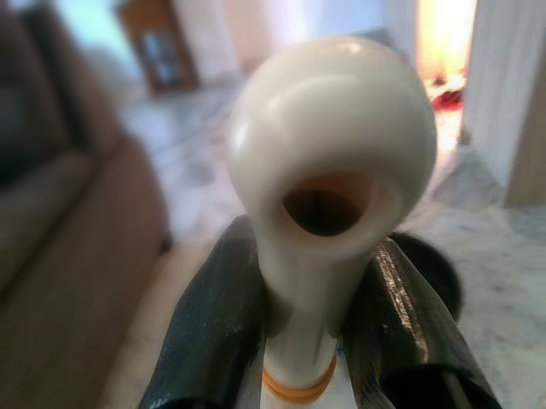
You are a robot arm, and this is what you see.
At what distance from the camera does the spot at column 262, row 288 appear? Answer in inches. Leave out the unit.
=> 2.6
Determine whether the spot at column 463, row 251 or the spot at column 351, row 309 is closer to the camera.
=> spot at column 351, row 309
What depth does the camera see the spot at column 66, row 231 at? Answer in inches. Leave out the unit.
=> 31.3
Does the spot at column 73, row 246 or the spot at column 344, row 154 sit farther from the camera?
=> spot at column 73, row 246
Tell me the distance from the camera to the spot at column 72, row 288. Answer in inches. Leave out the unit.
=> 31.3
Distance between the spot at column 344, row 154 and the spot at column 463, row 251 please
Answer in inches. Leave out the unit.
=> 43.3
